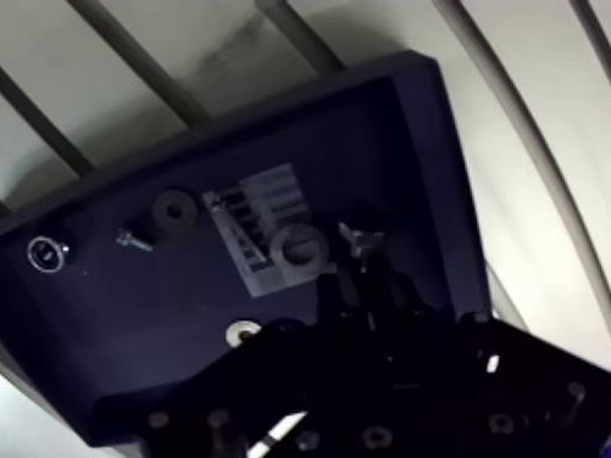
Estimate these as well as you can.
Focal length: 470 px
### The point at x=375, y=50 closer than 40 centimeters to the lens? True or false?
True

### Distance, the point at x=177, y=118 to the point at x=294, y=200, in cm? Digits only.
5.4

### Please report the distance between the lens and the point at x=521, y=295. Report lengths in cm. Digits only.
20.7

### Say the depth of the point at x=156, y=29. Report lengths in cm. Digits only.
15.2

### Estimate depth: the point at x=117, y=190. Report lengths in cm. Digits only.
17.2

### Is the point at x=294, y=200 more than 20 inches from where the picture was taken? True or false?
False

